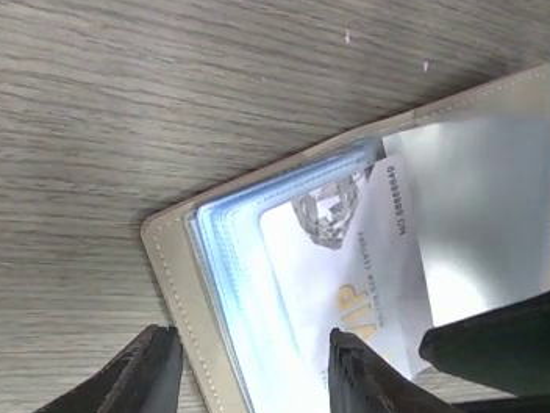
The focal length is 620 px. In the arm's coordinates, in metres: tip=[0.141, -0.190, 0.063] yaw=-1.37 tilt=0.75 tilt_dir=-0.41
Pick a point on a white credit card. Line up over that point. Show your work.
White credit card: at (342, 246)
Where the gripper would land: (177, 292)
Gap right in the picture ≈ 0.053 m
Gap up in the picture ≈ 0.012 m
Picture right, in the arm's axes = (cos(yaw), sin(yaw)) = (cos(-1.37), sin(-1.37)) = (0.199, -0.980)
Picture up, in the arm's axes = (-sin(yaw), cos(yaw)) = (0.980, 0.199)
Move = gap right * picture right + gap up * picture up = 0.053 * (0.199, -0.980) + 0.012 * (0.980, 0.199) = (0.022, -0.050) m
Target = tip + move = (0.141, -0.190) + (0.022, -0.050) = (0.163, -0.240) m
Length of the move = sqrt(0.022^2 + (-0.050)^2) = 0.055 m
Lined up to begin with (within 0.02 m)? 0.055 >= 0.02, so no
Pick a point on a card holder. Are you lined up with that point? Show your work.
Card holder: at (525, 94)
Where the gripper would land: (177, 292)
Gap right in the picture ≈ 0.136 m
Gap up in the picture ≈ 0.060 m
Picture right, in the arm's axes = (cos(yaw), sin(yaw)) = (cos(-1.37), sin(-1.37)) = (0.199, -0.980)
Picture up, in the arm's axes = (-sin(yaw), cos(yaw)) = (0.980, 0.199)
Move = gap right * picture right + gap up * picture up = 0.136 * (0.199, -0.980) + 0.060 * (0.980, 0.199) = (0.086, -0.121) m
Target = tip + move = (0.141, -0.190) + (0.086, -0.121) = (0.227, -0.311) m
Length of the move = sqrt(0.086^2 + (-0.121)^2) = 0.148 m
Lined up (within 0.02 m)? 0.148 >= 0.02, so no
